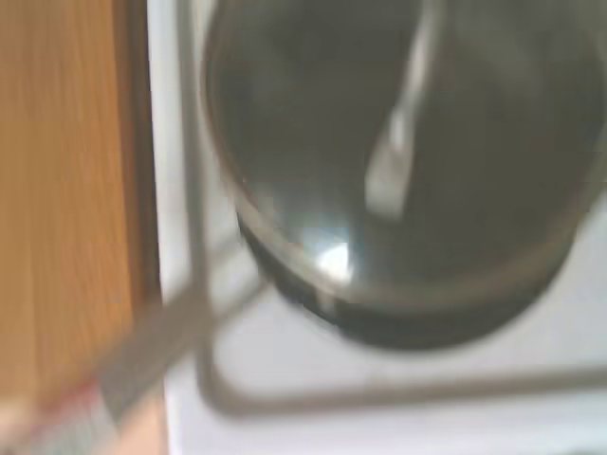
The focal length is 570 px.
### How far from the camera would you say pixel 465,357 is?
12.1 inches

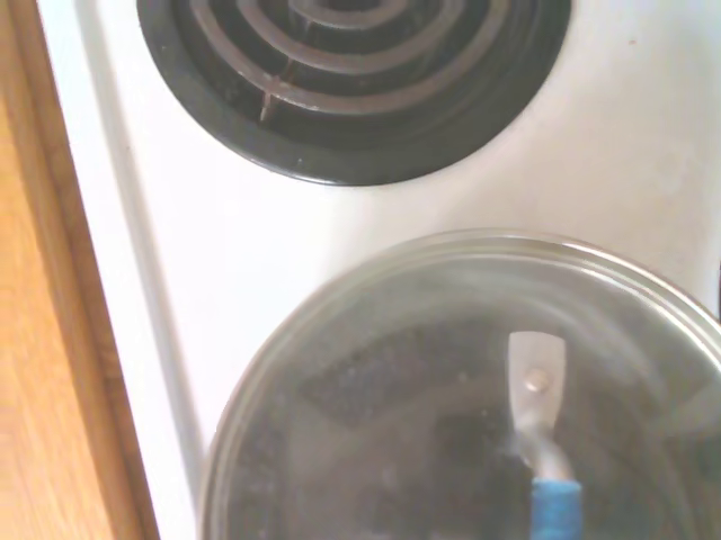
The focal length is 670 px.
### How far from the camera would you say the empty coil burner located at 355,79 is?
11.2 inches

